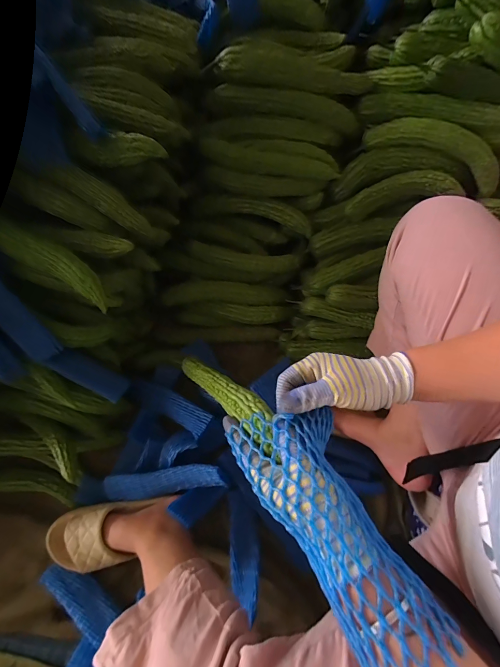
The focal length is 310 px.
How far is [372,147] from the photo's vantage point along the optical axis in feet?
1.892

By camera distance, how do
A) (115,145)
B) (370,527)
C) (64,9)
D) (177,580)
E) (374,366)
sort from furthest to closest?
1. (64,9)
2. (115,145)
3. (177,580)
4. (374,366)
5. (370,527)

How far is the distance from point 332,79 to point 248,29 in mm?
214

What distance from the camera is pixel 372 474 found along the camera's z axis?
0.569 metres

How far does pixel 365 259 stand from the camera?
56.9 cm

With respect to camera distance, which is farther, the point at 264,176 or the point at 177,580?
the point at 264,176

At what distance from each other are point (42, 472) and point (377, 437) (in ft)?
2.076

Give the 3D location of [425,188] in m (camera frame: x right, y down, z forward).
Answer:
(0.307, -0.254, 0.545)

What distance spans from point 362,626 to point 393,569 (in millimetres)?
45

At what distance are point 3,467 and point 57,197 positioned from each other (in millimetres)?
523

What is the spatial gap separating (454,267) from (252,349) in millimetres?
409

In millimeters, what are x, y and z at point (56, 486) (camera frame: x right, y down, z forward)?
(-368, 291, 593)

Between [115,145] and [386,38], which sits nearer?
[115,145]

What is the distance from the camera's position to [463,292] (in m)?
0.404

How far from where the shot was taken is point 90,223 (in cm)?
49.6

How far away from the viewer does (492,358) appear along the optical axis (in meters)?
0.292

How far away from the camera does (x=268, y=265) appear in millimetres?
656

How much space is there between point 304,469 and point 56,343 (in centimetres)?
45.1

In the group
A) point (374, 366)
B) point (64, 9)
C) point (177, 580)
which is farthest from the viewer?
point (64, 9)

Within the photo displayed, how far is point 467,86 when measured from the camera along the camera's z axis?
0.489 meters

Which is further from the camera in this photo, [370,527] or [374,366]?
[374,366]

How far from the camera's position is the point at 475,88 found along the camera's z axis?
1.611ft

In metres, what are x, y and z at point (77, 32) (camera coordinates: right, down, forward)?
(-0.292, -0.510, 0.528)
